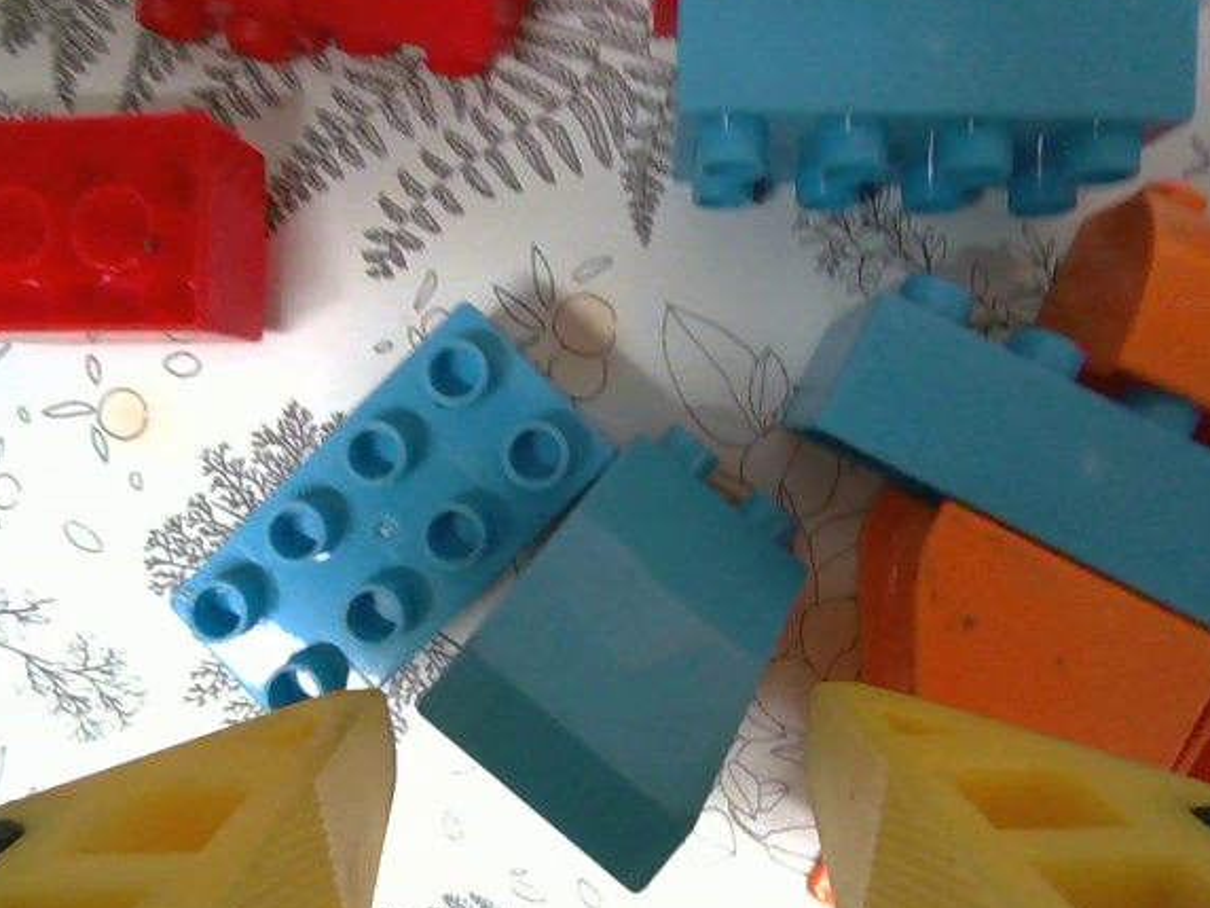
**Give me the width of the blue brick, please.
A) 2.1 cm
B) 3.2 cm**
B

**distance from camera to the blue brick?
A) 1.0 cm
B) 2.1 cm
C) 10.1 cm
D) 4.6 cm**
C

